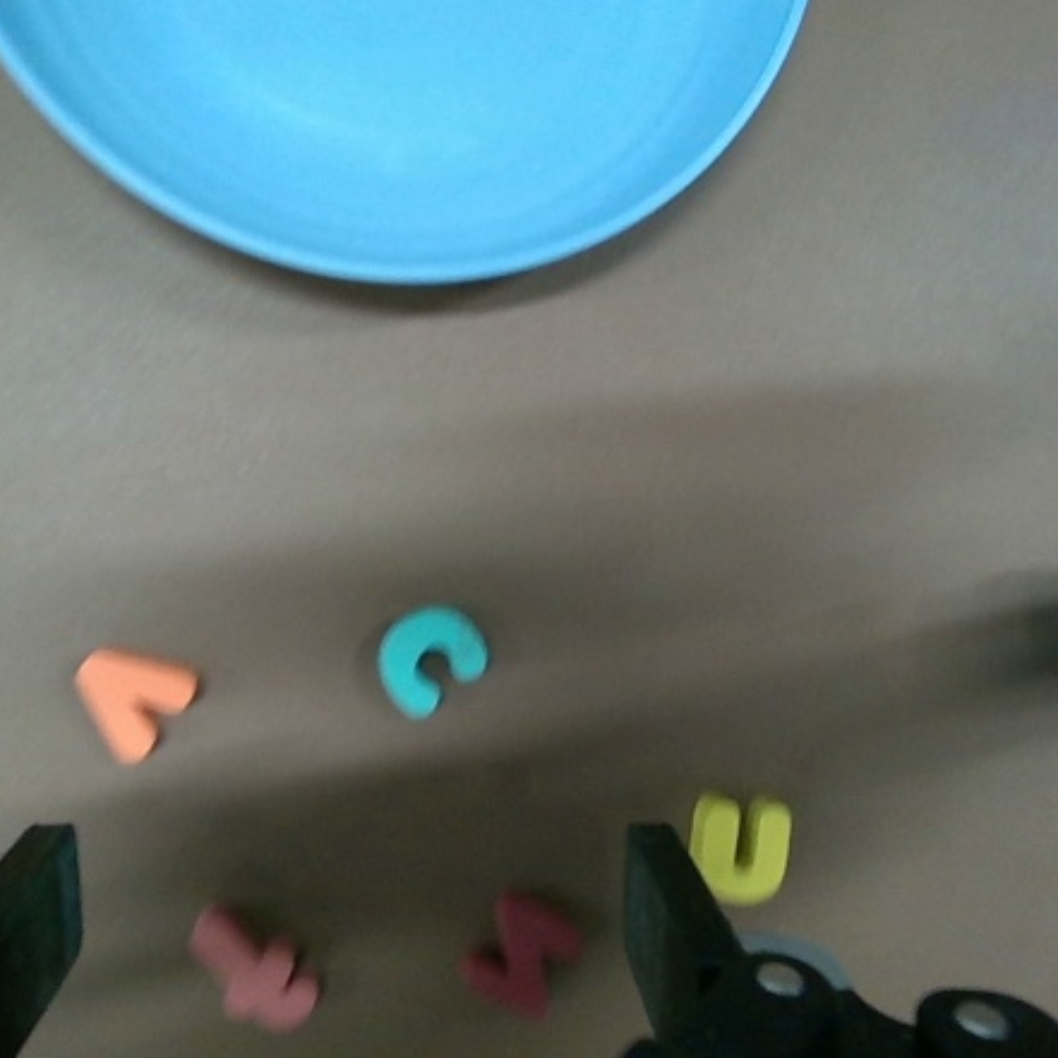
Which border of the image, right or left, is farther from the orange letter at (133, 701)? Right
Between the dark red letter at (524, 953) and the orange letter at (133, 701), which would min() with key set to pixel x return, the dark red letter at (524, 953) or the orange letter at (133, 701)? The orange letter
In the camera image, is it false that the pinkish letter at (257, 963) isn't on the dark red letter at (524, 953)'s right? No
